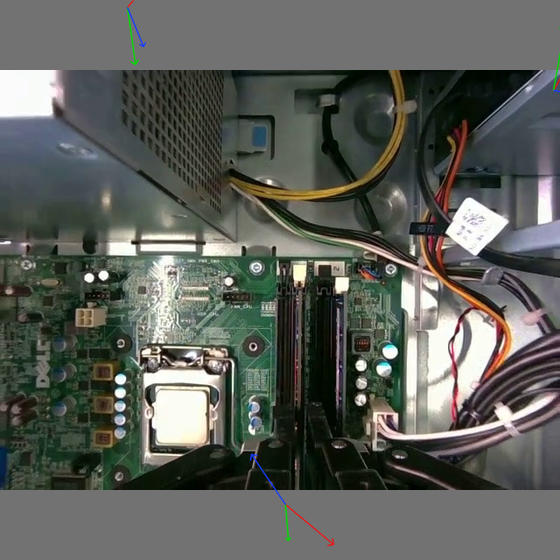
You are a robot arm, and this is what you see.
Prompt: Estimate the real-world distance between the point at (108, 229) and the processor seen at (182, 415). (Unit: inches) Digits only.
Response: 4.1

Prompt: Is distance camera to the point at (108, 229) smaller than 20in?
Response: Yes

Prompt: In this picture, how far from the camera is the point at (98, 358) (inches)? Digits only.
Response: 7.6

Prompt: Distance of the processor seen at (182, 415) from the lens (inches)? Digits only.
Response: 7.3

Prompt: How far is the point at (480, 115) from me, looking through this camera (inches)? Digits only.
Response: 5.4

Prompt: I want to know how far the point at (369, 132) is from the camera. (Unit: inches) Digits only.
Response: 7.8

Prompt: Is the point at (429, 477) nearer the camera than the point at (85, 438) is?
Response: Yes

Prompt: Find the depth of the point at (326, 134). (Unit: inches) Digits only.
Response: 7.8

